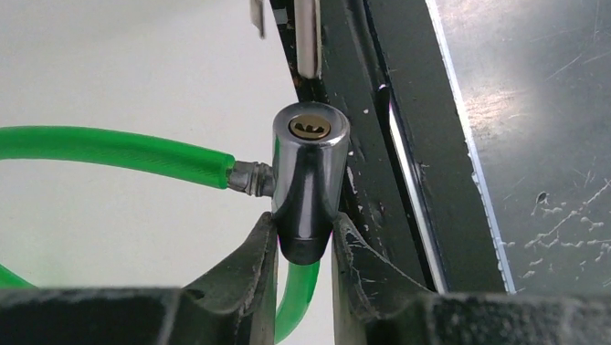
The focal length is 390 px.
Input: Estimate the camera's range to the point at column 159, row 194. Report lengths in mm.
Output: 292 mm
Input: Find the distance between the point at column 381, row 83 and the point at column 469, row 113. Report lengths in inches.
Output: 3.6 in
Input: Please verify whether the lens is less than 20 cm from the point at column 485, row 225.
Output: no
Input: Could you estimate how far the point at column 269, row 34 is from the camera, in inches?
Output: 12.5 in
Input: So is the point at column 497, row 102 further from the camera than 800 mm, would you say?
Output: no
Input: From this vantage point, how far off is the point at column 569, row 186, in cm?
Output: 38.9 cm
